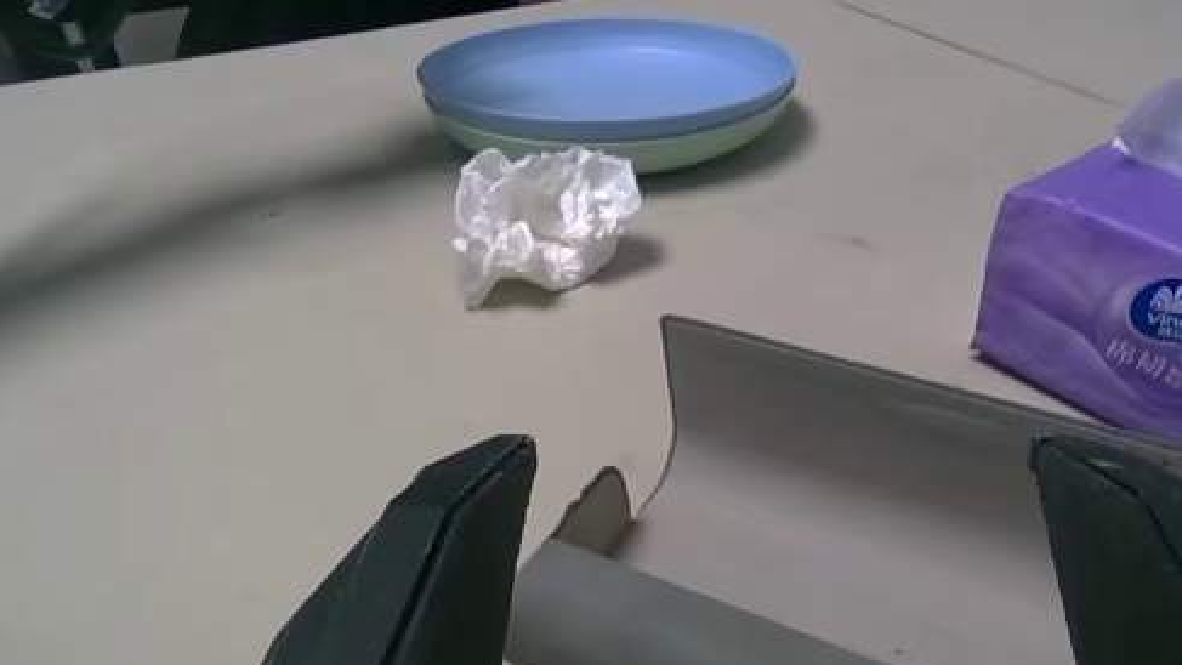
**closer to camera: the tissue at pixel x=542, y=219 or the light blue plate at pixel x=559, y=78?**
The tissue.

**How wide is the tissue at pixel x=542, y=219 where the fingers would close on it? In inches, please.**
2.5 in.

**Using depth, how far is the light blue plate at pixel x=559, y=78 from the tissue at pixel x=542, y=219? In inches, please.**
8.1 in.

